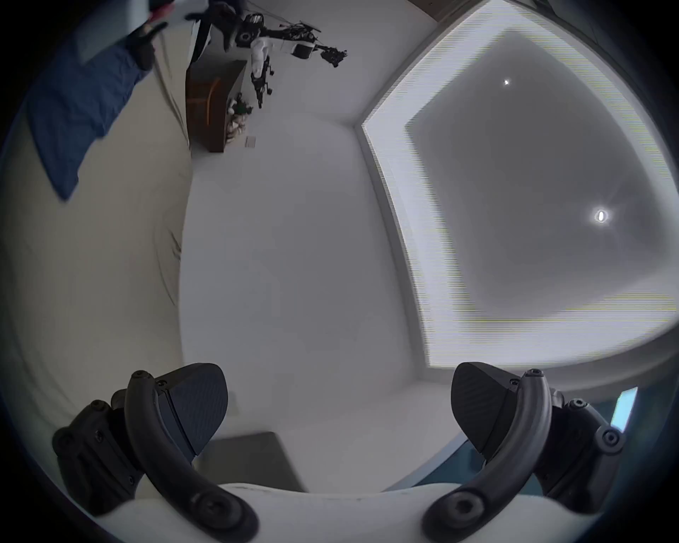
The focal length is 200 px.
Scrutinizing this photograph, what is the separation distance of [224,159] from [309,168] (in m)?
0.667

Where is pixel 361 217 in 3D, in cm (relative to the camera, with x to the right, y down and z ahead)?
(17.8, -43.2, 155.6)

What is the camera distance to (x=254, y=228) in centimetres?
117.6

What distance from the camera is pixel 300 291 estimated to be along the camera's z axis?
3.959 ft

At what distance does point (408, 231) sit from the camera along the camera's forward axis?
4.961ft

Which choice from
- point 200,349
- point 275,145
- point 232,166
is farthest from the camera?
point 275,145

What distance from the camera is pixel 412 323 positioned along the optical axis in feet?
4.774

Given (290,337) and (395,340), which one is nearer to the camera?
(290,337)

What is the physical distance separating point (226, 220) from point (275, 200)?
14.13 inches

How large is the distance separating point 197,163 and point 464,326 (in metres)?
2.184

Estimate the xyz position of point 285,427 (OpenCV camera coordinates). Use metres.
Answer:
(-0.319, 0.913, 0.926)

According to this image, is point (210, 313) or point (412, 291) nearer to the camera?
point (210, 313)

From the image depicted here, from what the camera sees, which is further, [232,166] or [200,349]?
[232,166]

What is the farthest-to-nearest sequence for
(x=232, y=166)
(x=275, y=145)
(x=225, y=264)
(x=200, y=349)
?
1. (x=275, y=145)
2. (x=232, y=166)
3. (x=225, y=264)
4. (x=200, y=349)

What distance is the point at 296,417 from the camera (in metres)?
0.982

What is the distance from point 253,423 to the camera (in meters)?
0.856

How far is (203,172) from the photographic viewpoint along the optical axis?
108.0cm

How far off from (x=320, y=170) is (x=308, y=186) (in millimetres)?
217

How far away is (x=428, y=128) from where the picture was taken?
1.163m

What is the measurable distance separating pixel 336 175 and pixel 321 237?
0.603m

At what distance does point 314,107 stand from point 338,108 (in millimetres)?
250

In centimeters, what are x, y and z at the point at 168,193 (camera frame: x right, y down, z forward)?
(-83.1, -38.3, 69.9)

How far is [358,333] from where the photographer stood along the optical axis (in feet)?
4.273
